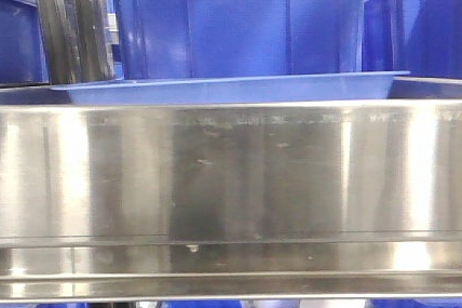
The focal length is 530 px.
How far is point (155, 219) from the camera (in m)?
0.262
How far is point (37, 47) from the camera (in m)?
1.018
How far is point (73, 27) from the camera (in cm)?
97.1
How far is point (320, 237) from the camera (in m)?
0.264
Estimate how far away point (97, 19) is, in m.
0.981
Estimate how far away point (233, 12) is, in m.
0.720
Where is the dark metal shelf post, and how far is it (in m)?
(71, 0), 0.955 m
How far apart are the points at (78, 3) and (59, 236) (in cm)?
86.0
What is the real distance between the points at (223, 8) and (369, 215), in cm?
55.1
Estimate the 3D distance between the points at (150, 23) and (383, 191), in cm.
56.8
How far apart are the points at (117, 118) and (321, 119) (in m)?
0.096
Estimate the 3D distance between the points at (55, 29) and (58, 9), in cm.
6.1
